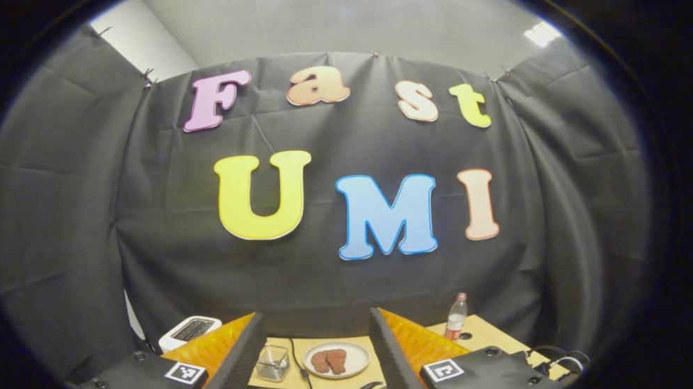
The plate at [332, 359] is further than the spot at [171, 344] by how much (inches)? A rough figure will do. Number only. 9
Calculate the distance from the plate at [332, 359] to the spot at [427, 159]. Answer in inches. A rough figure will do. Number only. 37
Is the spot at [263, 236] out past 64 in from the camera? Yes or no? no
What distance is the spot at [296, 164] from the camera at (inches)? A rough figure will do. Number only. 33
